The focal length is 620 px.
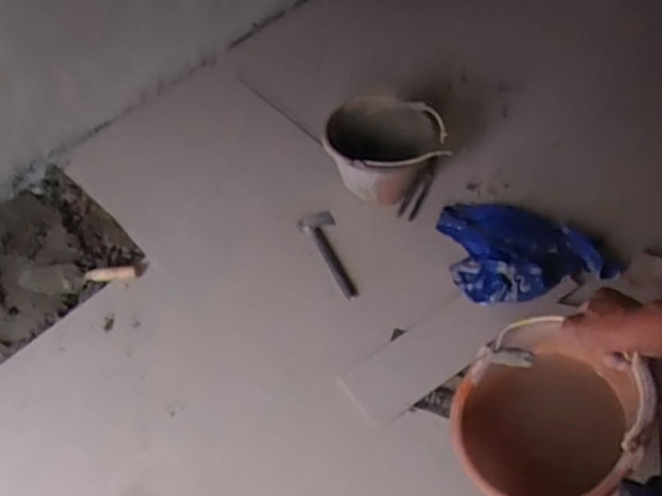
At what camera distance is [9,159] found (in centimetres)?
180.6

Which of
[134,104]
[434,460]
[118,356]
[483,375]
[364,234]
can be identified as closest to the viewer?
[483,375]

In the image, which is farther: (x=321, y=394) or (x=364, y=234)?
(x=364, y=234)

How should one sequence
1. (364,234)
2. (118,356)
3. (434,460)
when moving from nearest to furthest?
(434,460), (118,356), (364,234)

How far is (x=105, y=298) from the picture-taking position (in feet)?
5.11

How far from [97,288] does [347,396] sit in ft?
2.33

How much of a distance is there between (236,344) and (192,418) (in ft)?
0.62

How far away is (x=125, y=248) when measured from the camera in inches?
66.86

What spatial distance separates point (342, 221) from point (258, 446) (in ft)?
2.05

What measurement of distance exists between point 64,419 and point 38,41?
1.01 m

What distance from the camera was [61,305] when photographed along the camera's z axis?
1559 mm

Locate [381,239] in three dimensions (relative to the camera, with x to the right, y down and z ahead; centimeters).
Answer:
(13.2, -2.2, 161.1)

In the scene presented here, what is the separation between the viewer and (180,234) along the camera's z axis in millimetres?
1714

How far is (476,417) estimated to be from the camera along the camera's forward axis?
0.83 meters

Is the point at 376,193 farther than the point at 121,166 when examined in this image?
No

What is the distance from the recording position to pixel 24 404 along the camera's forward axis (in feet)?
4.50

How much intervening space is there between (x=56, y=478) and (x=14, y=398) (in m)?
0.23

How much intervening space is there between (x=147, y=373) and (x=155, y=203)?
0.58m

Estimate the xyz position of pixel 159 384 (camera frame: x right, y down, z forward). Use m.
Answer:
(-0.384, 0.306, 1.388)

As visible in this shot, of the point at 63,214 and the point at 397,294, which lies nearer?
the point at 397,294

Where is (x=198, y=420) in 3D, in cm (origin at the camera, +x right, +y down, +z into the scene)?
(-28.4, 37.0, 132.4)

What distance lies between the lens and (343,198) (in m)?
1.69

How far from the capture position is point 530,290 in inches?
56.78
